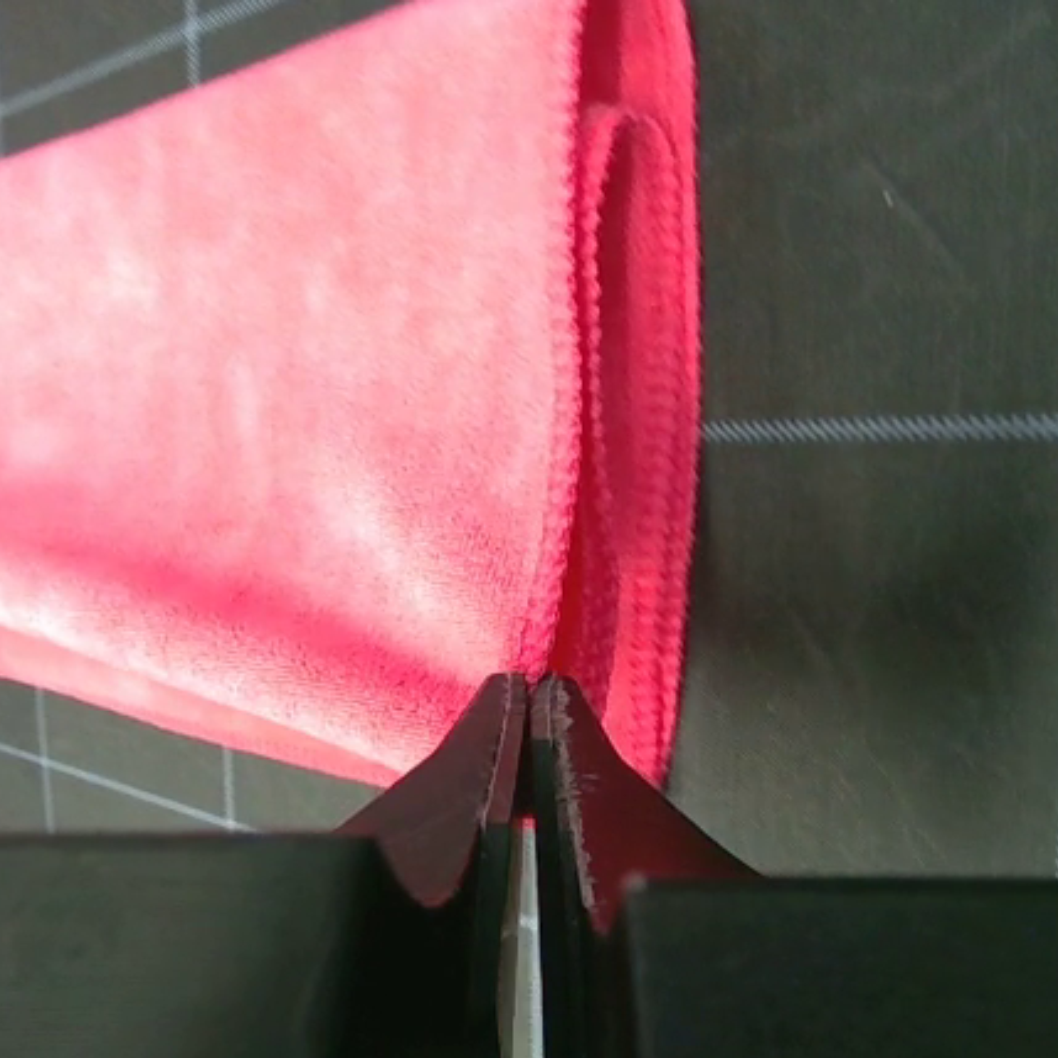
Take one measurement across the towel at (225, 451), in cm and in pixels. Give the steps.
Actual size ≈ 16.8 cm
Edges: (225, 80), (225, 743)
Size in pixels = 743 - 80 = 663 px
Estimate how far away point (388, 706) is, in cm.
18.4
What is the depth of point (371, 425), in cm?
19.8
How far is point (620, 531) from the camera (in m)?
0.17
